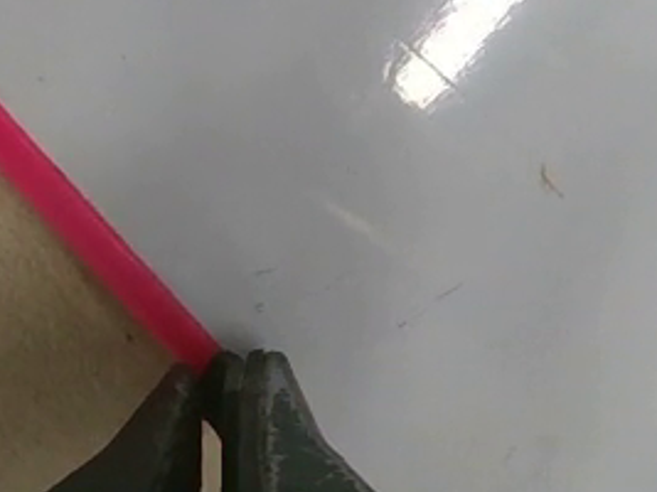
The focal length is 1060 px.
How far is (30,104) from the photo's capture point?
0.430 feet

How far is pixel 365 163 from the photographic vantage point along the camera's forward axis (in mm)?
147

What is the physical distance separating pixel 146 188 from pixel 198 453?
3.9 cm

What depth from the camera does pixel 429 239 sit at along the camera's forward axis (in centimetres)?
15.4

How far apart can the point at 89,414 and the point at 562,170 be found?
3.02 inches

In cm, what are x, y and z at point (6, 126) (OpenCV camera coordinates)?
(-4.1, -1.5, 13.1)

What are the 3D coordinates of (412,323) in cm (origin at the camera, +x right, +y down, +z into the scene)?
(1.2, 1.1, 15.7)

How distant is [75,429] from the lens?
15.0cm

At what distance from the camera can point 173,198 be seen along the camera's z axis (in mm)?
141

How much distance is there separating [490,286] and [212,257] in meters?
0.043

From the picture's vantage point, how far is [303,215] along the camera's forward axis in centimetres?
14.7

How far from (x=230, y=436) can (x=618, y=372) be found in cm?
7.5

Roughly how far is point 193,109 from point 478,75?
0.132ft

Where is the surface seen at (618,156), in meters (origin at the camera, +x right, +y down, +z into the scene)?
(0.043, -0.013, 0.158)

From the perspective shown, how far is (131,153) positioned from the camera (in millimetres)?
137

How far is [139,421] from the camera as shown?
0.394 ft

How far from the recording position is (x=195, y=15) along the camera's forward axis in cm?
13.3
